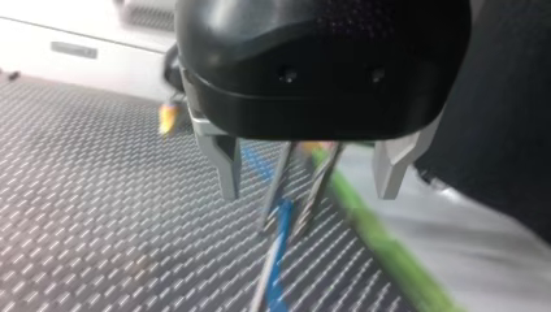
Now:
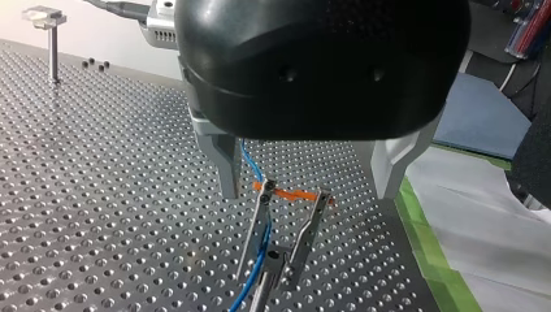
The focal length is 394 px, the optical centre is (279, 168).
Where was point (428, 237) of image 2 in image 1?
[368, 217]
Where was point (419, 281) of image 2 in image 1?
[371, 252]
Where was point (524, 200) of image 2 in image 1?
[430, 183]
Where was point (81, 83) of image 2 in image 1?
out of view
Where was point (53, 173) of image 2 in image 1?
out of view
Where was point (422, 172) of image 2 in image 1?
[349, 165]
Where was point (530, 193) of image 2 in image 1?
[435, 178]
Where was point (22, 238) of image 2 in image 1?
out of view
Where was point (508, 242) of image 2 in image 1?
[429, 217]
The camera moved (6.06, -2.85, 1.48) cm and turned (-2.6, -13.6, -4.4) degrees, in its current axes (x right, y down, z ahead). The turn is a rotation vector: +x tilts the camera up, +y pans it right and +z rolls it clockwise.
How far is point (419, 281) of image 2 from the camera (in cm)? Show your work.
Same point in image 1: (371, 252)
Lens distortion: small
Without the rotation = (371, 252) rotated by (2.6, 13.6, 4.4) degrees = (469, 251)
Parallax in x = 469 − 419 = 50 px
Pixels from centre = 469 − 279 = 190 px
Depth = (focal length × move right − pixels from centre × move ahead) / parallax = (394 × 6.06 − 190 × 1.48) / 50 = (2387.64 − 281.2) / 50 = 2106.44 / 50 = 42.1 cm
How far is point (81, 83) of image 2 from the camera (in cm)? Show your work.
Same point in image 1: out of view, so can't triangulate
Depth ≈ 66.5 cm
